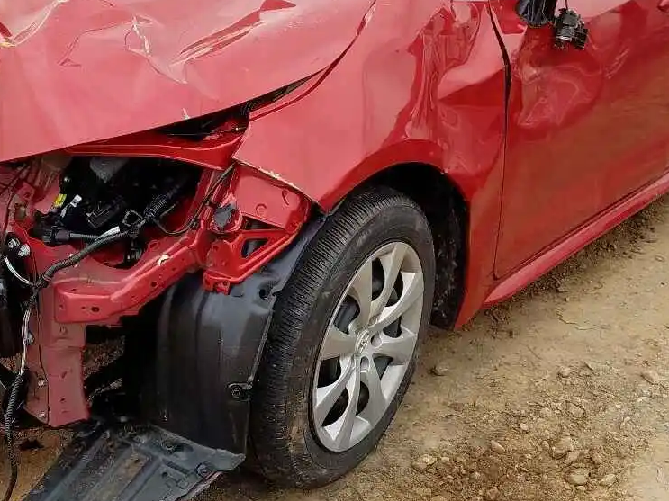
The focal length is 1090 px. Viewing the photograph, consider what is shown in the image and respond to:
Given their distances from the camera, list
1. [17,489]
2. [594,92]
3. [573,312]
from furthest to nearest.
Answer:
[573,312]
[594,92]
[17,489]

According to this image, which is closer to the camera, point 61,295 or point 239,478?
point 61,295

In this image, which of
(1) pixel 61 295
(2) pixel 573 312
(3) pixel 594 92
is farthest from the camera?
(2) pixel 573 312

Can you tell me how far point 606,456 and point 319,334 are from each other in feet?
3.52

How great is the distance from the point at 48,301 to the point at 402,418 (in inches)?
51.5

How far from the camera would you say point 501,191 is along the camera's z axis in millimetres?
3083

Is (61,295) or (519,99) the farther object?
(519,99)

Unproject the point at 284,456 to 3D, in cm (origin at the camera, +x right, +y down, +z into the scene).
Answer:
(-12, 48, 264)

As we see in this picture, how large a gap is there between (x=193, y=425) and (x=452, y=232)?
3.09ft

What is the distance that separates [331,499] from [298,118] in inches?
40.9

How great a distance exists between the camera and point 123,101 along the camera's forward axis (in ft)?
7.55

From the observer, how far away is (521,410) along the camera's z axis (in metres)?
3.39

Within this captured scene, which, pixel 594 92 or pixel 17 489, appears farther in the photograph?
pixel 594 92

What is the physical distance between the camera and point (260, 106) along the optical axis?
2.41 meters

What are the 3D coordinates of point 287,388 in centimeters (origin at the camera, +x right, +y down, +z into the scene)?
(-11, 31, 254)

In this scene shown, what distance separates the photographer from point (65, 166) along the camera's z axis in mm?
2435

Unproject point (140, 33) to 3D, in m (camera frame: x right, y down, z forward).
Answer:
(-0.44, -0.49, 2.42)

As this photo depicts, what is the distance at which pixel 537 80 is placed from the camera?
3096 millimetres

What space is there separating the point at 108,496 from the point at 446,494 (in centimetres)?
96

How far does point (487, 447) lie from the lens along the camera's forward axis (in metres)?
3.19

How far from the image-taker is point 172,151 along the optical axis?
2.34m

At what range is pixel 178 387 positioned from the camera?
249cm

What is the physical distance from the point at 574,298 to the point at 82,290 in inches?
89.7
